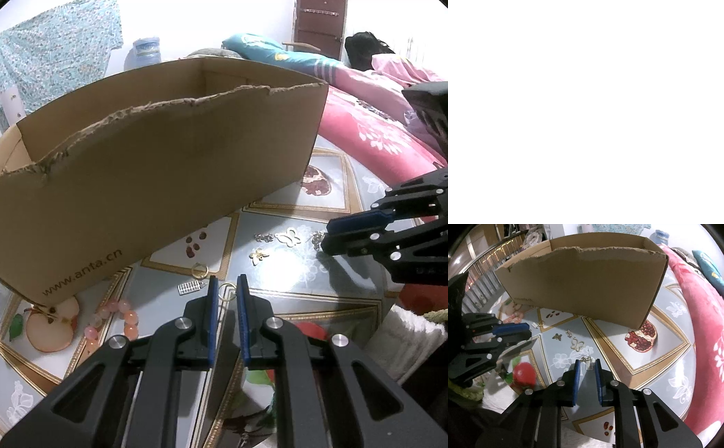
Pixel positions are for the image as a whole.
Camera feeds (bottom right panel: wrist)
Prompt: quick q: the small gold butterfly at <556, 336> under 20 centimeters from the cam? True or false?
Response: true

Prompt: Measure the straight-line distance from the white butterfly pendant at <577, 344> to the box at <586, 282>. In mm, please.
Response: 78 millimeters

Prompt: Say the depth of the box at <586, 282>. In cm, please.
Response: 10.0 centimeters

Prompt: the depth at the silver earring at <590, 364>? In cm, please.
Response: 12.3 centimeters

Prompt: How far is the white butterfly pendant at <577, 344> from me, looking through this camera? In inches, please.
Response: 5.4 inches

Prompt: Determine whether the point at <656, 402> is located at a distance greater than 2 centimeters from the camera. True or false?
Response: true

